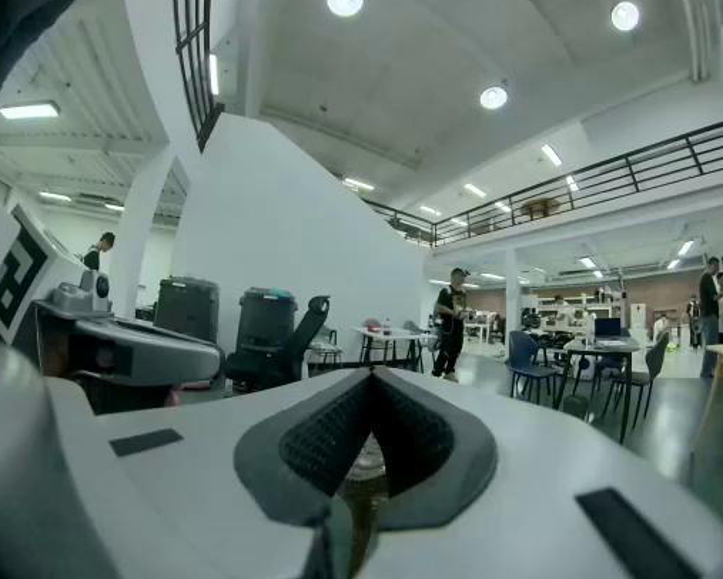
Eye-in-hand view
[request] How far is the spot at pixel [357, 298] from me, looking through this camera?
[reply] 3.326 m.
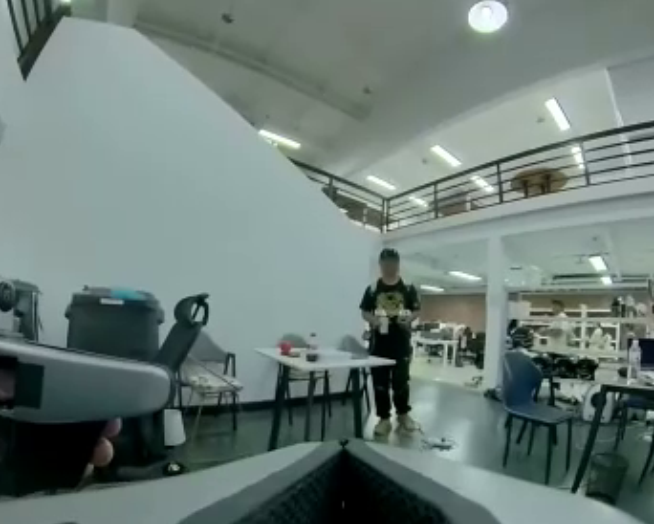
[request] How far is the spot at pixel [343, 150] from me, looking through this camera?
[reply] 7.492 m.
